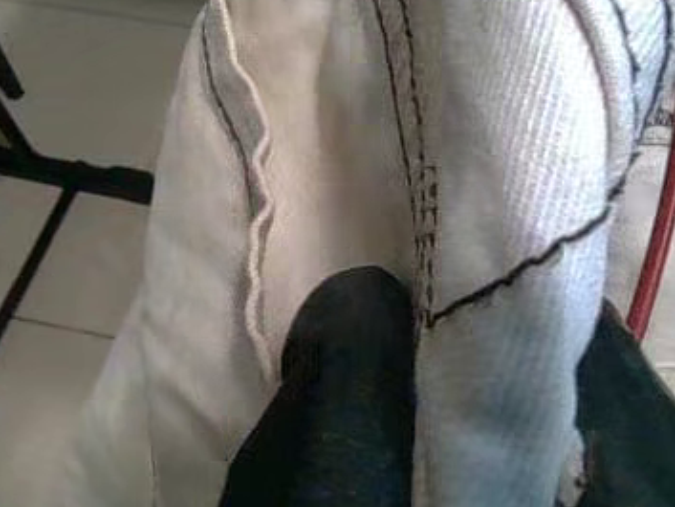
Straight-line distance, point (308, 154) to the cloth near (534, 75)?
Around 2.4 in
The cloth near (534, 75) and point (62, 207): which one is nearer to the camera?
The cloth near (534, 75)
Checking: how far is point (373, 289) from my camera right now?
Around 3.6 in
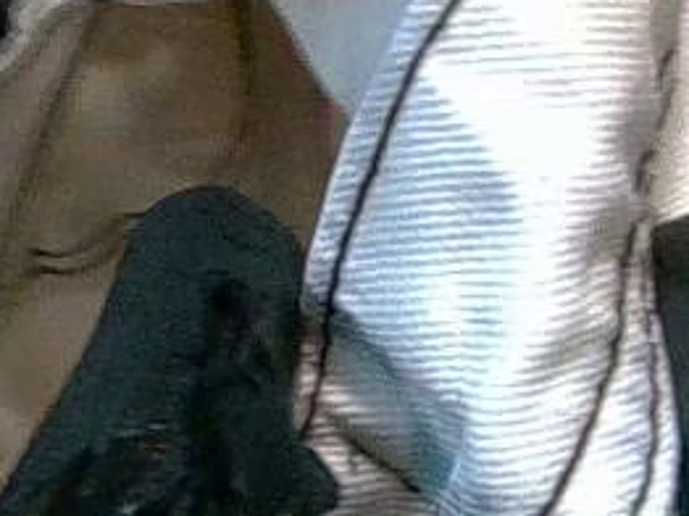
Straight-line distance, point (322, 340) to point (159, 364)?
Around 1.0 in
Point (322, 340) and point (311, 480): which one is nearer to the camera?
Point (311, 480)
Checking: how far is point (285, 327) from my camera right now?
Around 3.2 in
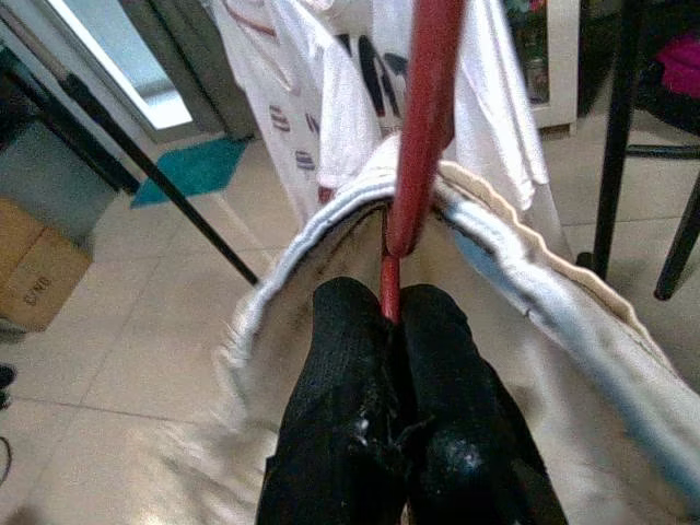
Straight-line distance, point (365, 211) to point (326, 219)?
Around 0.4 in
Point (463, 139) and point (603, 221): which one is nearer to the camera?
Point (463, 139)
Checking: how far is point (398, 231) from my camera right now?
Around 3.5 in
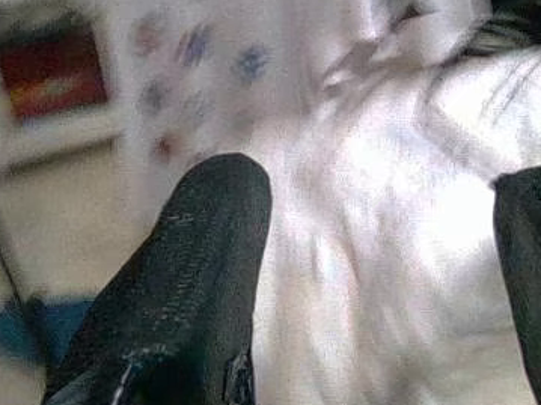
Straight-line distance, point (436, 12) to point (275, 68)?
Around 8.4 in
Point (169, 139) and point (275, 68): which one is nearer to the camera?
Point (275, 68)
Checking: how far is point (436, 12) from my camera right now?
Around 28.1 in
